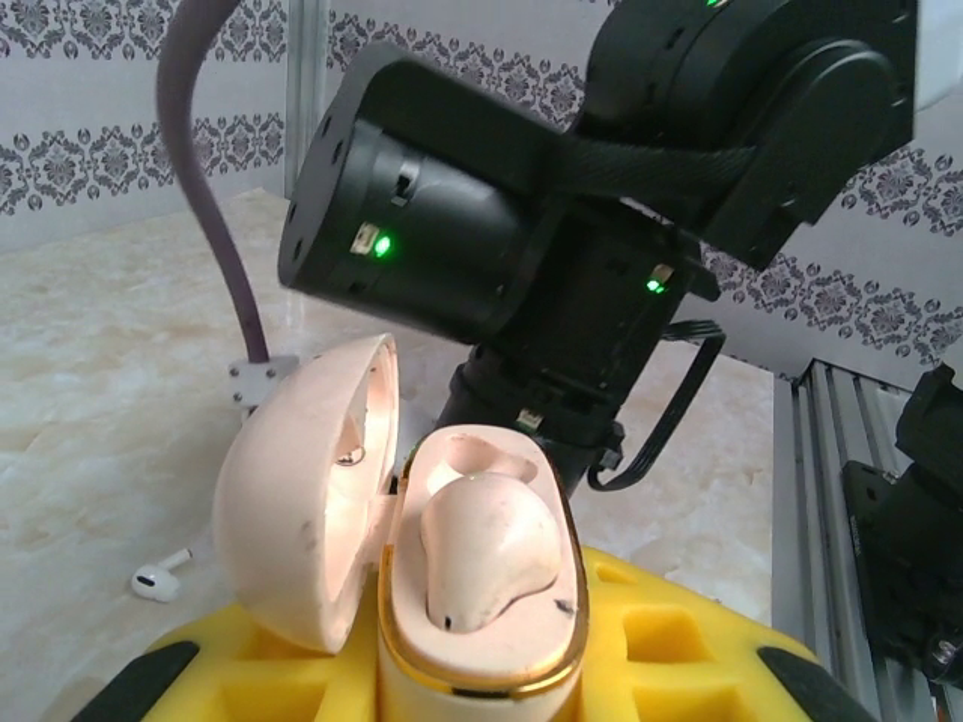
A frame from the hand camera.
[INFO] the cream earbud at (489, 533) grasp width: 0.014 meters
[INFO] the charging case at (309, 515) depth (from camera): 0.056 meters
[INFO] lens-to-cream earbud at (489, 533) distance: 0.058 meters
